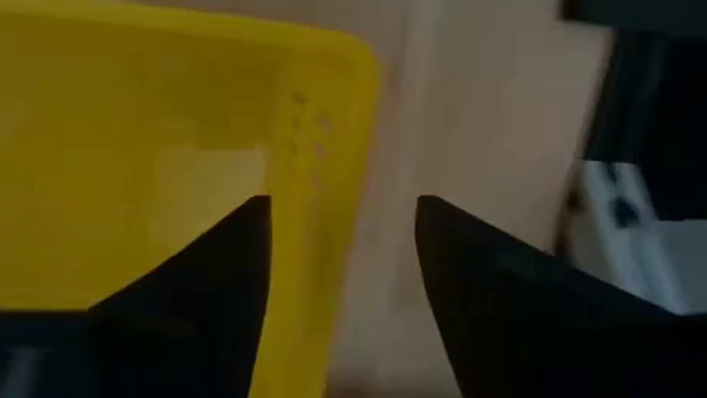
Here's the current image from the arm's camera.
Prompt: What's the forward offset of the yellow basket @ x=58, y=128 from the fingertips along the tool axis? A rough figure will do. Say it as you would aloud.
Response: two inches

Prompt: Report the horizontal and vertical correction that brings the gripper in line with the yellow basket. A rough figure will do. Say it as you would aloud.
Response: four inches left; zero inches up

